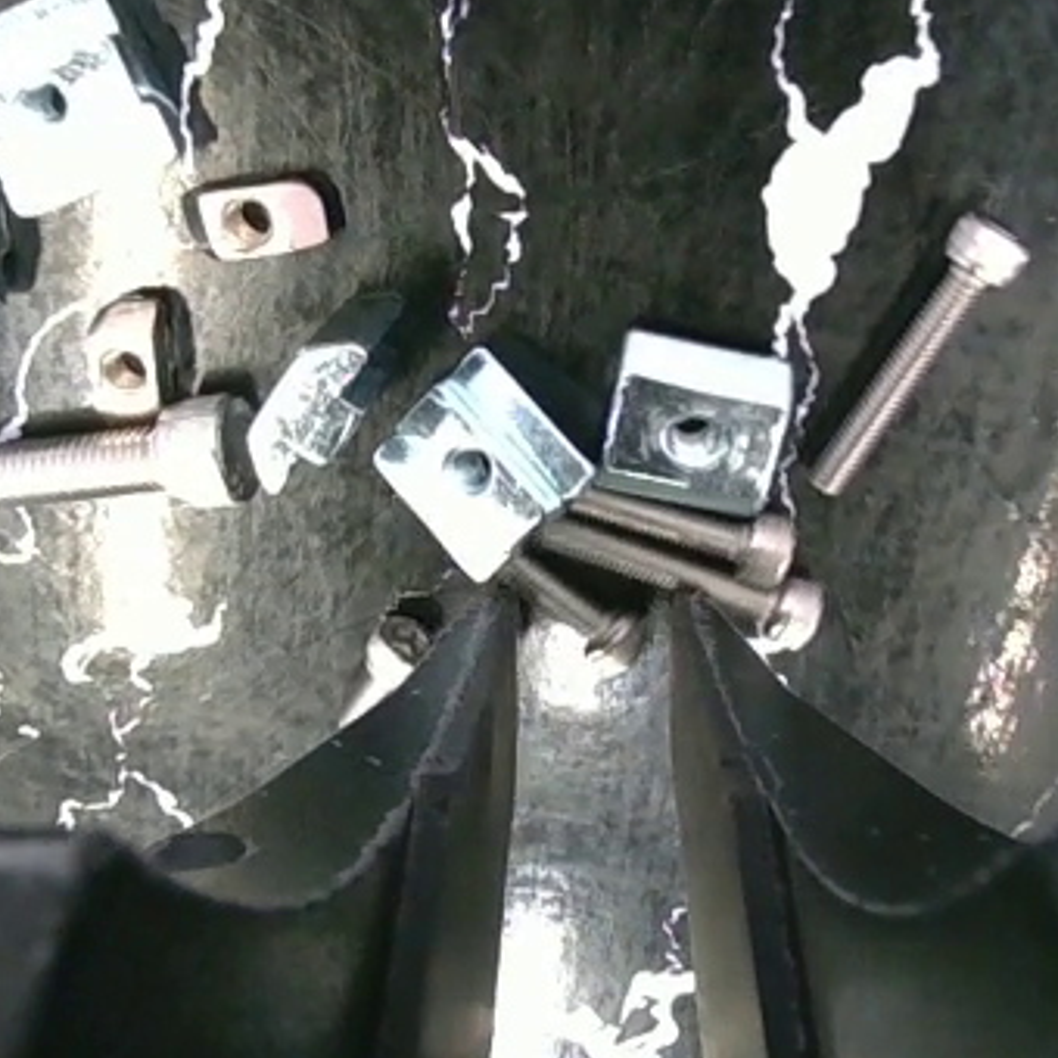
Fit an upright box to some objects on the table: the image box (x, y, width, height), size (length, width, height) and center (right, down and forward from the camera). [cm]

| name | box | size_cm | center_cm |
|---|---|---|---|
| small square metal nut | [249, 293, 156, 202] | [1.9, 0.9, 2.0] | [-2.1, -1.5, 13.3] |

